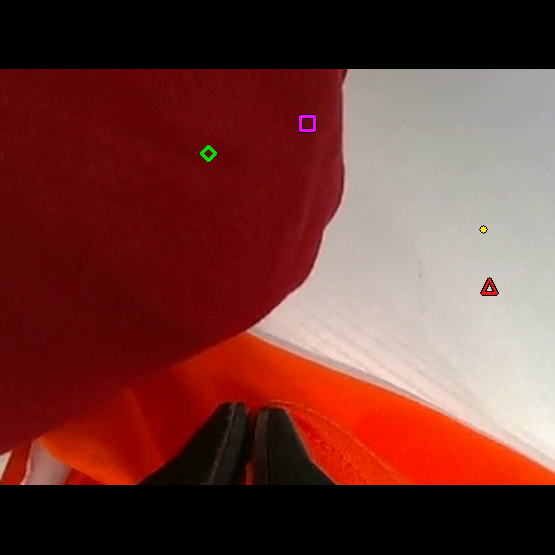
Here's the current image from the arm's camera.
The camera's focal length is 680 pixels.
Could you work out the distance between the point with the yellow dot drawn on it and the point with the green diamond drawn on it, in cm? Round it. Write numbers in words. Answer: Fifteen centimetres
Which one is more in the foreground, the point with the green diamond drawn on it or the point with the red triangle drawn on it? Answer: The point with the green diamond drawn on it
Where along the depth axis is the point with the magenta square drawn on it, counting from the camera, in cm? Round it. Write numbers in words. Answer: Thirteen centimetres
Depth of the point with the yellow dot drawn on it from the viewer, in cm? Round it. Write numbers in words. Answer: Twenty-four centimetres
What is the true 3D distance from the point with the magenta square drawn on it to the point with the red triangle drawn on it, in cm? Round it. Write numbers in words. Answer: Fourteen centimetres
